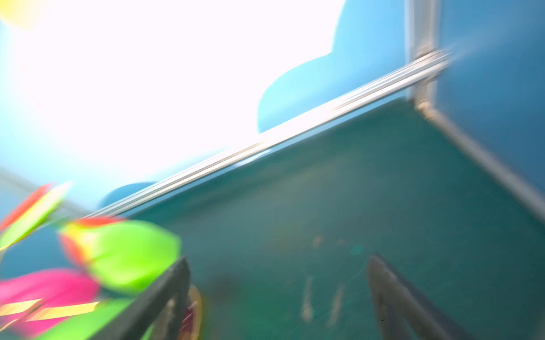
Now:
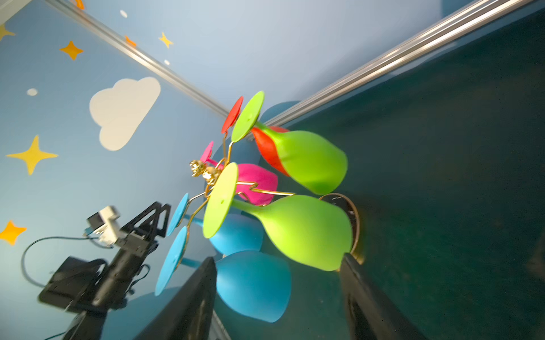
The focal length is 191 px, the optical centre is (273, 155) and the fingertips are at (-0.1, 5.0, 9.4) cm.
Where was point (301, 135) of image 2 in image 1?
[121, 227]
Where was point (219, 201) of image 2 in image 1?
out of view
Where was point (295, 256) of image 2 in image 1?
out of view
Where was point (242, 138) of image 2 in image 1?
[20, 242]
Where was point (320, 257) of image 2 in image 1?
out of view
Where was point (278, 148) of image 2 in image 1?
[86, 247]
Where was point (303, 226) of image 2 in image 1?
out of view
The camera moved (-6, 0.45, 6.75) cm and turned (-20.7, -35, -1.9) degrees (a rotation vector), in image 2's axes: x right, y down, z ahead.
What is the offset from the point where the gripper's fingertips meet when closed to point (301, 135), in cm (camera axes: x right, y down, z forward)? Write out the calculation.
Same point in image 1: (121, 227)
Lens distortion: small
Without the rotation = (121, 227) rotated by (20.7, 35, 1.9) degrees = (265, 144)
Shift in x = 265 - 301 = -36 px
Pixels from centre = 265 - 273 = -8 px
Depth = (focal length · move right - pixels from centre · move ahead) / shift = (191 · (-6) - (-8) · 6.75) / (-36) = (-1146 - (-54)) / (-36) = -1092 / (-36) = 30.3 cm
Right of the camera ≈ 4.5 cm
Down from the camera ≈ -3.0 cm
From the fingertips = (right, down, depth) - fingertips = (4.5, -3.0, 30.3) - (-0.1, 5.0, 9.4) = (4.6, -8.0, 20.9) cm
Would closing now pinch that exact spot? no
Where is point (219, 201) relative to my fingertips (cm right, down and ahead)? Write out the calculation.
Same point in image 1: out of view, so can't triangulate
Depth by eye ≈ 20.0 cm
Right of the camera ≈ -5.7 cm
Down from the camera ≈ 4.5 cm
From the fingertips = (right, down, depth) - fingertips = (-5.7, 4.5, 20.0) - (-0.1, 5.0, 9.4) = (-5.6, -0.5, 10.6) cm
Would closing now pinch that exact spot? no
